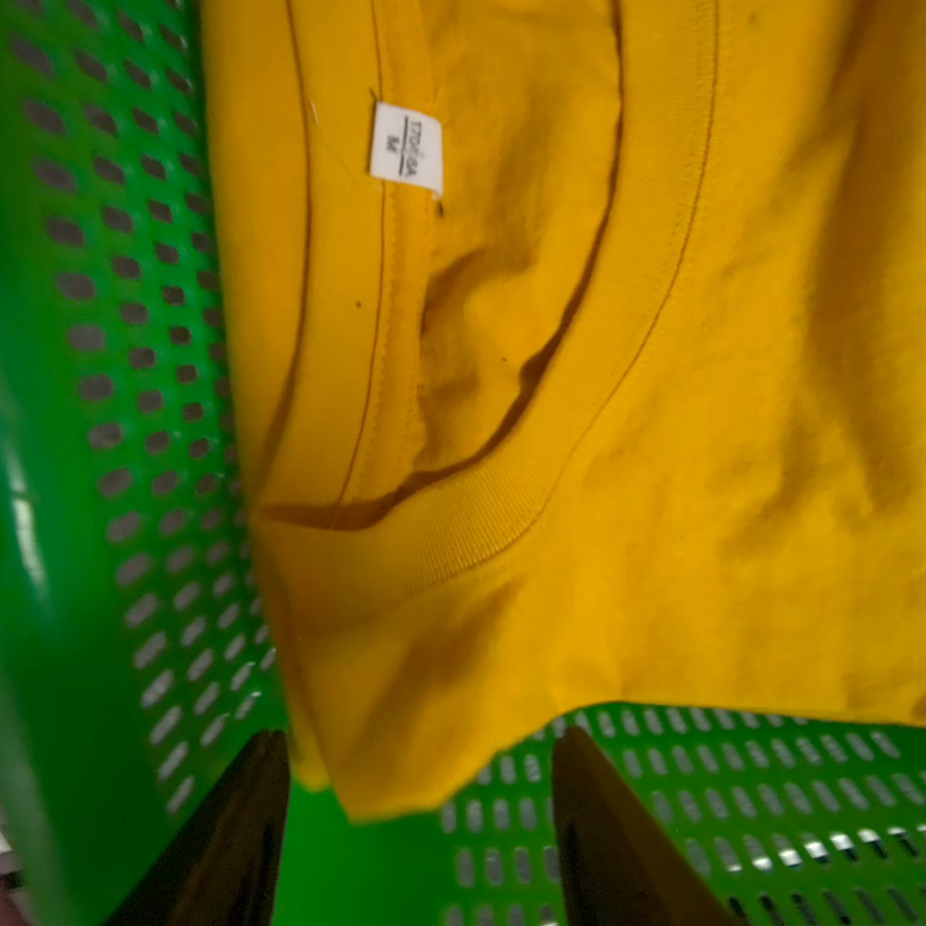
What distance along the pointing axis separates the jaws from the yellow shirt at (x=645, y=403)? 5.0 cm
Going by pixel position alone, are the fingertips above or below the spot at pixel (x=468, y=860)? above
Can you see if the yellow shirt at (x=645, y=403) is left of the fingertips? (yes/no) no
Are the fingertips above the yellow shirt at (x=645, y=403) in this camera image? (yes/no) no
